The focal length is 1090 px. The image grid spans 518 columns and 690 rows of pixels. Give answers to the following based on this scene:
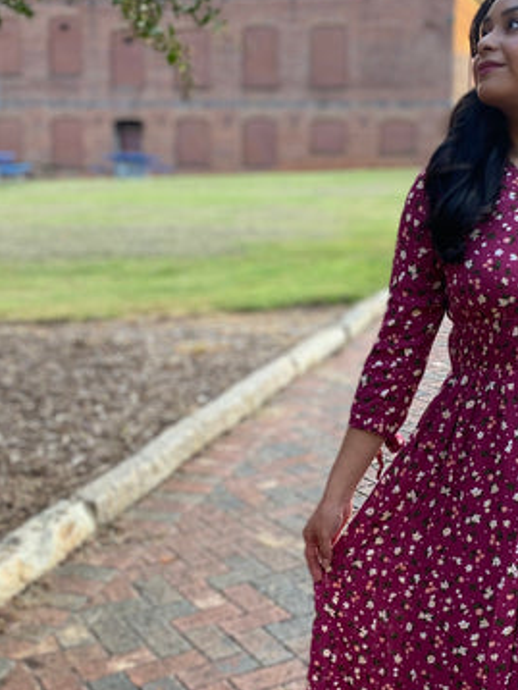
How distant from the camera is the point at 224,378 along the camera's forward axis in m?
7.25

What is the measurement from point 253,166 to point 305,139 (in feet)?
8.49

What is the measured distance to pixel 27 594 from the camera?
13.5 ft

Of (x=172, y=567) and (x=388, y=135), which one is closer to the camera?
(x=172, y=567)

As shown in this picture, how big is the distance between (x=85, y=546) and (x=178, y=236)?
14.0m

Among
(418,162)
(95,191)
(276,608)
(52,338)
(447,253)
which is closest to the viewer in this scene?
(447,253)

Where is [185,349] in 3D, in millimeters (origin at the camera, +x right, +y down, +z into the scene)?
(-549, 38, 8361)

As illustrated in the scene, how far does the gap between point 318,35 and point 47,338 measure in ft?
126

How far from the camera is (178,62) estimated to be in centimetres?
458

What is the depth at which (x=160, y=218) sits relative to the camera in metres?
21.8

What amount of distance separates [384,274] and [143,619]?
30.0ft

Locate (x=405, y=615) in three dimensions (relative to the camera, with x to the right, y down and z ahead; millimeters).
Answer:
(266, 493, 1964)

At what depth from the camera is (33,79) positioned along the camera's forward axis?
48.0 metres

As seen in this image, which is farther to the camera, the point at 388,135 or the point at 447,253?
the point at 388,135

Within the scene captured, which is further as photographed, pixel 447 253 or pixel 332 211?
pixel 332 211

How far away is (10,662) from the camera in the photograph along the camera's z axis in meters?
3.58

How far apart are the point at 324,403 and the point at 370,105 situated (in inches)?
1558

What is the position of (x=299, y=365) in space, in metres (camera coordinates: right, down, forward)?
(0.29, 0.14, 7.74)

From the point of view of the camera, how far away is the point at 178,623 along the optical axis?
3.83 metres

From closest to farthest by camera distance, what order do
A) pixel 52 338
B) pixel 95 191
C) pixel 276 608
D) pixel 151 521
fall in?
pixel 276 608
pixel 151 521
pixel 52 338
pixel 95 191

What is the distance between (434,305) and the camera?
1993mm

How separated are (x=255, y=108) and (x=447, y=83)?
827cm

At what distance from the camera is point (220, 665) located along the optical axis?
3515 millimetres
